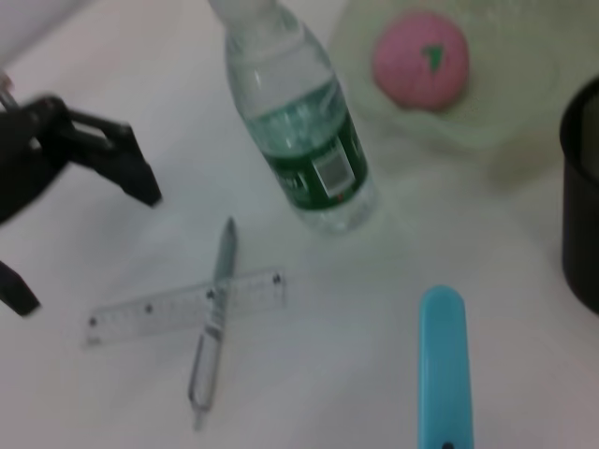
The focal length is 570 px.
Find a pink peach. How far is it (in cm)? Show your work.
Position in the image: (420, 58)
Endpoints: (374, 54), (468, 65)
Span in pixels = √((468 − 374)² + (65 − 54)²) = 95 px
True span ≈ 6.5 cm
Depth = focal length × true span / span in pixels = 570 × 6.5 / 95 = 39.0 cm
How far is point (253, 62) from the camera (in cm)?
29.0
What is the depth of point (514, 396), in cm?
29.2
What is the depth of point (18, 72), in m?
0.671
